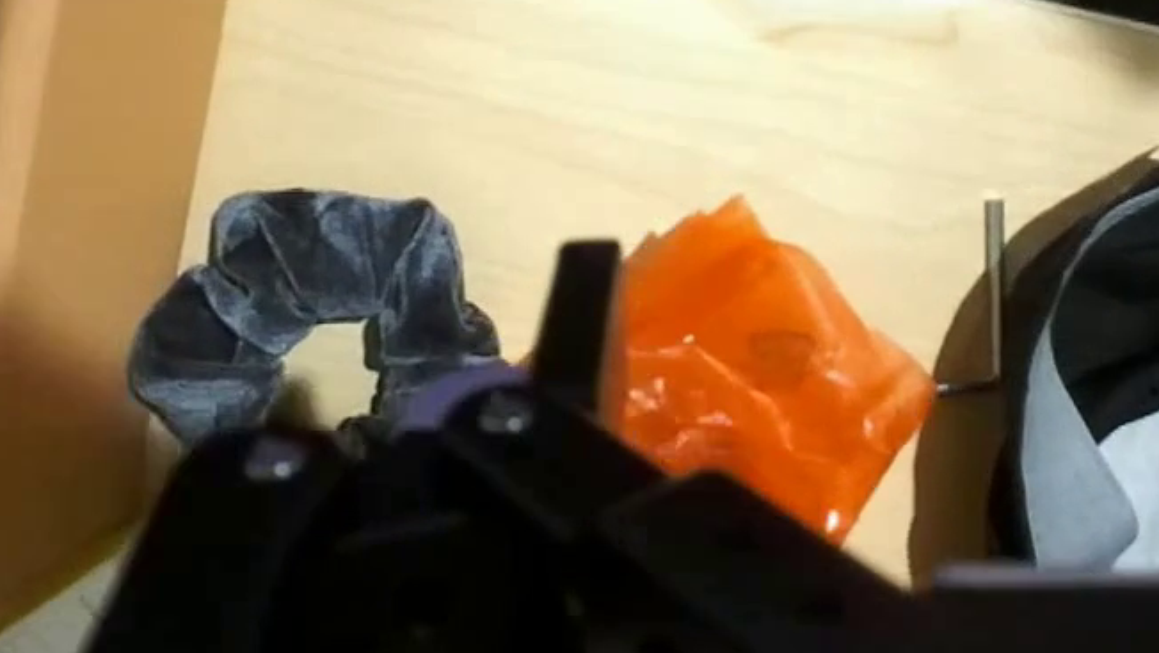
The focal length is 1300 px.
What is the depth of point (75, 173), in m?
0.298
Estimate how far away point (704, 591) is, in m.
0.087
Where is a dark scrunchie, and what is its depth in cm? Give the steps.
Position in the image: (304, 314)
Opposite edges: (139, 326), (465, 294)
Apparent size = √((465 − 139)² + (326 − 294)²) = 328 px
Actual size ≈ 8.0 cm
Distance = focal length × actual size ÷ apparent size = 1300 × 8.0 ÷ 328 = 31.7 cm
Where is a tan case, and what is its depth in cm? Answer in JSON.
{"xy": [39, 194], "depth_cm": 28.8}
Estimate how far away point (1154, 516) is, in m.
0.399
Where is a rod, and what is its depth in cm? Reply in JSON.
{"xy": [994, 285], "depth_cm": 39.2}
